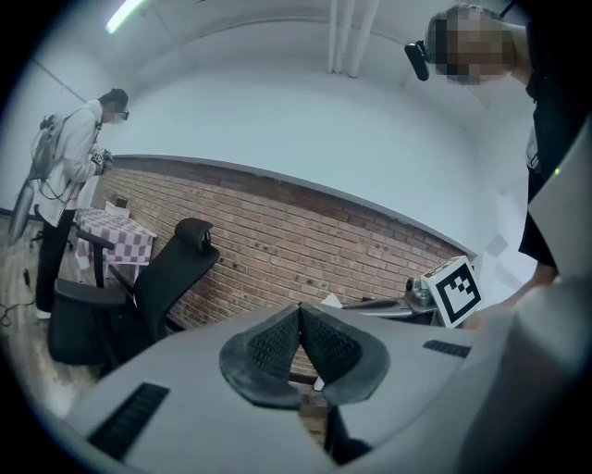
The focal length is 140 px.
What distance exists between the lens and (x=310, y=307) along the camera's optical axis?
0.332 feet

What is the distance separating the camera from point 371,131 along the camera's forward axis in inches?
32.17

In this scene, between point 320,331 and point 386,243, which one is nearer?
point 320,331

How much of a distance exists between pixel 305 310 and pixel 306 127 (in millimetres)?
1082

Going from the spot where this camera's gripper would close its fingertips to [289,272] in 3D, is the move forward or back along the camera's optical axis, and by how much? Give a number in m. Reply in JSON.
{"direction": "forward", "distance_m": 0.768}

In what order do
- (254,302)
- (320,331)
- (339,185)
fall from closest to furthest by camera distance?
1. (320,331)
2. (339,185)
3. (254,302)

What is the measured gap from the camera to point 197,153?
819 millimetres

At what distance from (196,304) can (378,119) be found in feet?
6.60

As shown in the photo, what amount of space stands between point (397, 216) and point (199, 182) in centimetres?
147.8

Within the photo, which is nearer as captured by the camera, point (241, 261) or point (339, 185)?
point (339, 185)

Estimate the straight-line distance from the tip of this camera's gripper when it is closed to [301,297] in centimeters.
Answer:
83.1

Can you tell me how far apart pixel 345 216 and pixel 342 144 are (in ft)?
1.58

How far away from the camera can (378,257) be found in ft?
2.89

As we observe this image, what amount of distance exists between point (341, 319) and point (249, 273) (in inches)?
35.27

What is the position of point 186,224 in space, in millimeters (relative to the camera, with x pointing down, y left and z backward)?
(-66, 659, -702)

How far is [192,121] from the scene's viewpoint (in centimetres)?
85.0

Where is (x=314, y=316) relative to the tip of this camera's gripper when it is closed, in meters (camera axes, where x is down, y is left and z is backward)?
(0.002, -0.004, 0.022)

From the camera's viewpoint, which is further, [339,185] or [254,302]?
[254,302]

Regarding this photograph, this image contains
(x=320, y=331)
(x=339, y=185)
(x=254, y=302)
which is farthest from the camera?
(x=254, y=302)

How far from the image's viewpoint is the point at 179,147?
32.68 inches

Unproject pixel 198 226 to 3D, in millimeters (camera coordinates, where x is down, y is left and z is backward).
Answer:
(-51, 547, -678)

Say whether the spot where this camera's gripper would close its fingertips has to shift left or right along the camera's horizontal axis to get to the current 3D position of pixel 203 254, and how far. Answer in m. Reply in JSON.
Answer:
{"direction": "left", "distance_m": 0.490}

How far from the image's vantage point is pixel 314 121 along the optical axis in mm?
825

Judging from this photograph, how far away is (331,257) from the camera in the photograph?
2.902 ft

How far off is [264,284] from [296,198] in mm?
609

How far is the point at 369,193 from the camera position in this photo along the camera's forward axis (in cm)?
78.2

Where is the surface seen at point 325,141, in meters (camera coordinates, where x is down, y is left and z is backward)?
(-0.623, -0.182, -0.811)
